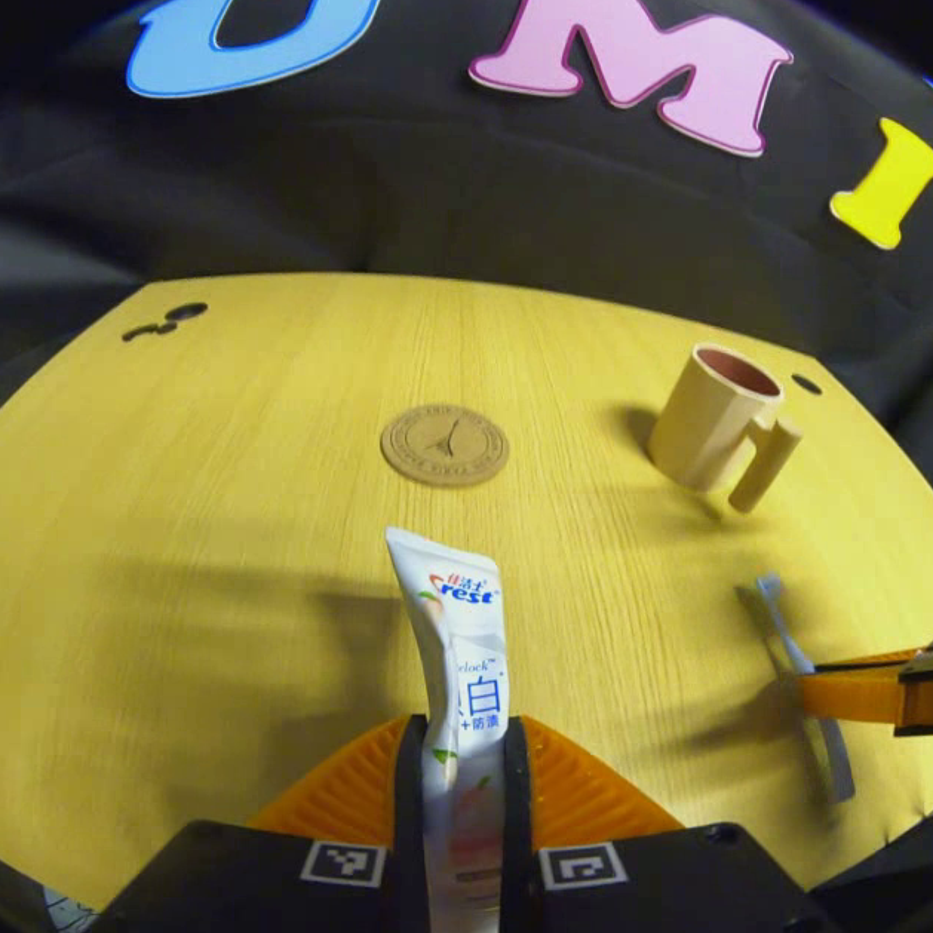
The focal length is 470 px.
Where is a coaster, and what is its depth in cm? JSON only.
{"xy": [444, 445], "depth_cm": 32.1}
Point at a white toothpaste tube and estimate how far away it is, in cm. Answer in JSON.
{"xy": [454, 632], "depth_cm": 13.8}
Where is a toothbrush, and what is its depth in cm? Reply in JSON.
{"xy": [837, 760], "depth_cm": 18.2}
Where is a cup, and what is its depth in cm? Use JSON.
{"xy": [714, 417], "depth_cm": 28.7}
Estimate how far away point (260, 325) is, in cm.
40.9
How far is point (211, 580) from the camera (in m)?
0.228
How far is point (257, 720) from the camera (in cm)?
18.4
